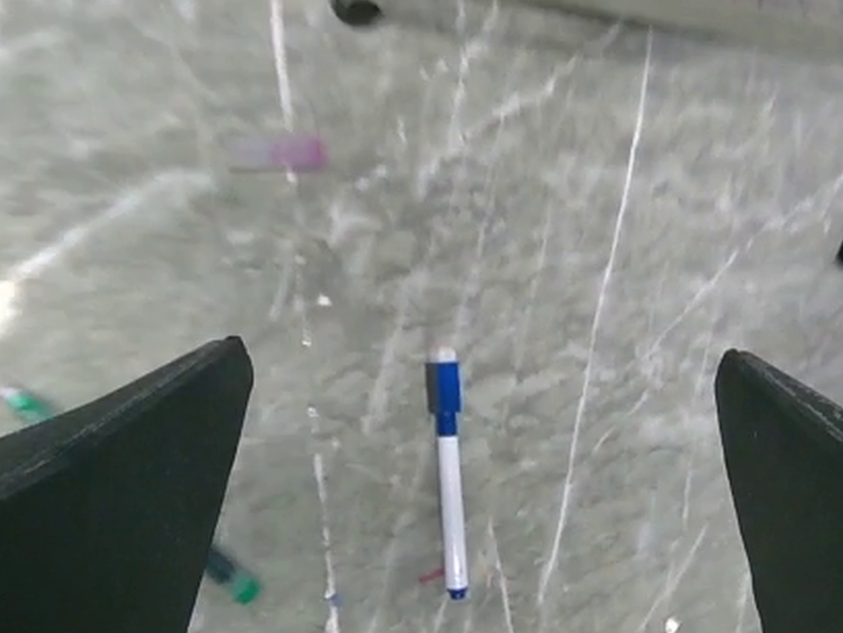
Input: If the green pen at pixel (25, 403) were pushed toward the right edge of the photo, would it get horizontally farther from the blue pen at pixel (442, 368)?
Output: No
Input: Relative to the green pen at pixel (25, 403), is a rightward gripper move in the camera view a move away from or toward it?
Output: Away from
